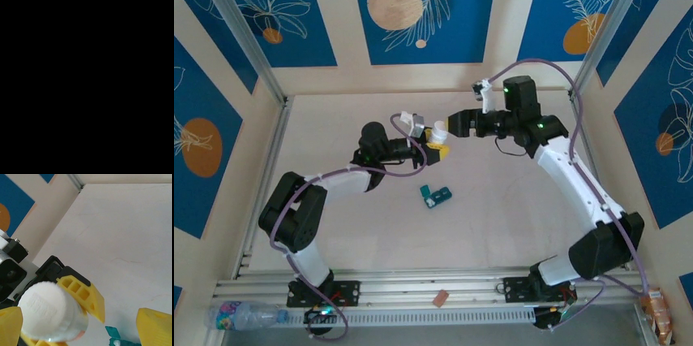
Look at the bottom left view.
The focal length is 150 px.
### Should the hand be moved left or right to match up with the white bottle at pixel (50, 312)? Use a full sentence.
To grasp the white bottle at pixel (50, 312), the jaws have to slide left.

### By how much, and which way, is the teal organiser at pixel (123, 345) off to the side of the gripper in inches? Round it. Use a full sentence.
The lateral shift required before the jaws line up with the teal organiser at pixel (123, 345) is 4 in right.

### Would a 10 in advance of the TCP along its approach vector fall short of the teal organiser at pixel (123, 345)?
No.

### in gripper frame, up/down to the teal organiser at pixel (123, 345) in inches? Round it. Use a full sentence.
From the hand camera's perspective, the teal organiser at pixel (123, 345) is offset from the gripper centerline by 9 in down.

